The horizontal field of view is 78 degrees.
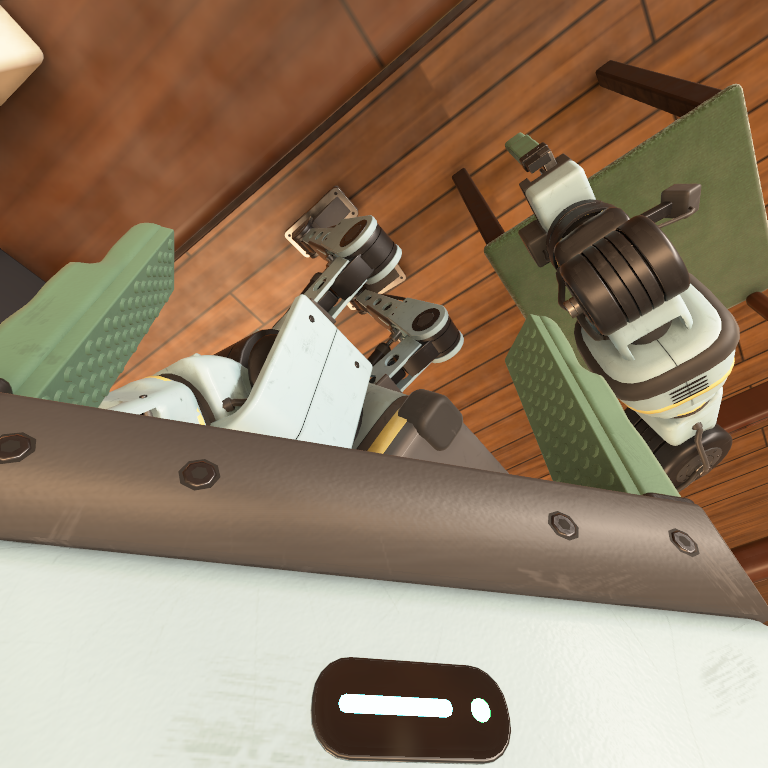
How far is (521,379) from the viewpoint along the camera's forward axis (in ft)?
0.49

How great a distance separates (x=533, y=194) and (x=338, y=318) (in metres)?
1.07

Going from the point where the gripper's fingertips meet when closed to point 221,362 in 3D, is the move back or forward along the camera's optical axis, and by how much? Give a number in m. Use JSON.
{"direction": "forward", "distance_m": 0.220}

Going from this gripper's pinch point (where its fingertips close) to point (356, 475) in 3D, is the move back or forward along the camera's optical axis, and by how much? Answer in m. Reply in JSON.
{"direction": "back", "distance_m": 0.086}

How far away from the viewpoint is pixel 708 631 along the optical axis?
2.36 inches

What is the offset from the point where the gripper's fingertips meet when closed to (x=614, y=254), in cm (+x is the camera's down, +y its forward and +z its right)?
(-6.8, 19.4, 17.7)

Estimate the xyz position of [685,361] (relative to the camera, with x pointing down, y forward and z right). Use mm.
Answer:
(-18, 387, 248)

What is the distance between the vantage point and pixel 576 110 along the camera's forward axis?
44.16 inches

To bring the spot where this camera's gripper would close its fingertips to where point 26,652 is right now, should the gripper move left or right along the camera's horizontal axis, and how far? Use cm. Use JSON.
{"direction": "left", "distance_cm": 2.1}

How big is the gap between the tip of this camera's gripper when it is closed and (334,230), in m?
0.86

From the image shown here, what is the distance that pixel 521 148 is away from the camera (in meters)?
0.46

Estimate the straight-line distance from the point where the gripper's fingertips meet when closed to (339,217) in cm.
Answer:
115.3

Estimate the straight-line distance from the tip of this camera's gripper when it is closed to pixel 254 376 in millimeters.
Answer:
262

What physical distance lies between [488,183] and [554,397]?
1228 millimetres

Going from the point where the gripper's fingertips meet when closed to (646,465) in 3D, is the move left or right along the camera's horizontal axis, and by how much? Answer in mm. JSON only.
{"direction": "right", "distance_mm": 67}

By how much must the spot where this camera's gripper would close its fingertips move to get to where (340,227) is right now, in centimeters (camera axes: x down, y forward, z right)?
(-28.7, 79.3, -7.9)

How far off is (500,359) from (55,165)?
4.421 ft

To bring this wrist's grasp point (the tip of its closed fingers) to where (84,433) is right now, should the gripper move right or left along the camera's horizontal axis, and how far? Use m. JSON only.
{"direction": "left", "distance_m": 0.029}

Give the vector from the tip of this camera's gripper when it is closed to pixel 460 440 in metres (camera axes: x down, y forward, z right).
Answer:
(0.079, 0.290, 0.080)

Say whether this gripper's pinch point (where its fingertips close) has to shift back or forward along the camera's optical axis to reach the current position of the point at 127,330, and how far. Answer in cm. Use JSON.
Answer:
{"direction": "back", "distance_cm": 4.0}
